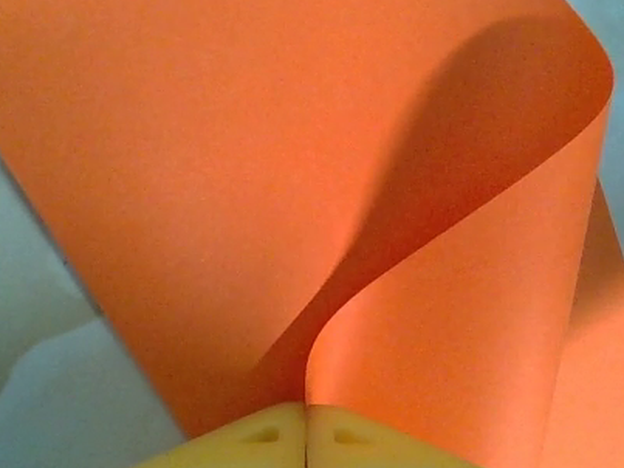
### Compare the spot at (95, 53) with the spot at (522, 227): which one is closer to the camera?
the spot at (95, 53)

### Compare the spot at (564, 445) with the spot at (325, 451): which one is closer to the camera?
the spot at (325, 451)

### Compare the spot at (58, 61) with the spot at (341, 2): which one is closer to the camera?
the spot at (58, 61)

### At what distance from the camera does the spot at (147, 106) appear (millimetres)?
~79 millimeters

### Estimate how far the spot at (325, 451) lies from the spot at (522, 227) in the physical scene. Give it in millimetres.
~49 millimeters

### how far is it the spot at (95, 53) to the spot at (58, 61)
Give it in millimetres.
~5 millimeters

